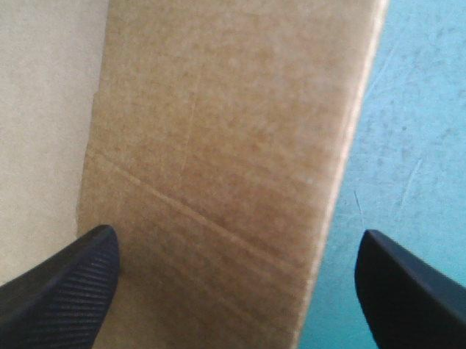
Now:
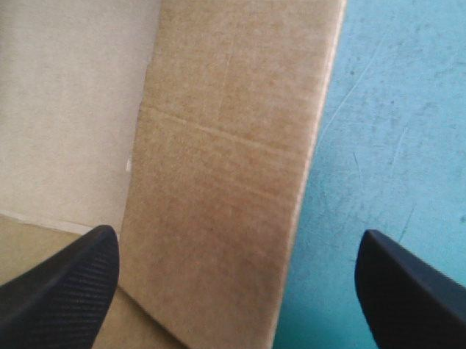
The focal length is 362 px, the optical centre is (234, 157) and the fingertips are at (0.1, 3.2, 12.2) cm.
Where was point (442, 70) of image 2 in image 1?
out of view
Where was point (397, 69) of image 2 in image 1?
[411, 86]
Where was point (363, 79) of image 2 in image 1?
[369, 99]
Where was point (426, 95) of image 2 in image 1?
[447, 119]
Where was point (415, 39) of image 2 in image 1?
[436, 47]
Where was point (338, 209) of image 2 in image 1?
[335, 259]
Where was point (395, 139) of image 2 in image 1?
[405, 175]
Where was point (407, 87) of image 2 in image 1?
[423, 110]
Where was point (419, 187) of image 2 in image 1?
[432, 232]
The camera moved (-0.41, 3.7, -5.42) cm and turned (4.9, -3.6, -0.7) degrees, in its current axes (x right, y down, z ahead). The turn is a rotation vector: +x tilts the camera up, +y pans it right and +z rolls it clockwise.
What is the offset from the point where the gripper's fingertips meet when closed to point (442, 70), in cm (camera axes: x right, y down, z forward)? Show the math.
Match in image 1: out of view, so can't triangulate
Depth ≈ 22.9 cm
Right of the camera ≈ 13.0 cm
Down from the camera ≈ -5.4 cm
Offset = (right, down, depth) − fingertips = (13.0, -5.4, 22.9) − (0.1, 3.2, 12.2) = (12.9, -8.6, 10.7) cm
Between the fingers? no
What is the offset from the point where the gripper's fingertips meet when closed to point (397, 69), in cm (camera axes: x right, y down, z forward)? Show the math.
Match in image 1: (411, 86)
Lens distortion: small
With the camera's turn undone = (411, 86) rotated by (-4.9, 3.6, 0.7) degrees = (438, 118)
Shift in y = 118 − 69 = 49 px
Pixels from centre = 118 − 157 = -39 px
Depth = (focal length × move down − pixels from centre × move ahead) / shift = (362 × 3.7 − (-39) × (-5.42)) / 49 = (1339.4 − 211.38) / 49 = 1128.02 / 49 = 23.0 cm
Right of the camera = (x − centre x) × depth / focal length = (397 − 234) × 23.0 / 362 = 10.4 cm
Down from the camera = (y − centre y) × depth / focal length = (69 − 157) × 23.0 / 362 = -5.6 cm
Offset = (right, down, depth) − fingertips = (10.4, -5.6, 23.0) − (0.1, 3.2, 12.2) = (10.3, -8.8, 10.8) cm
Between the fingers? no
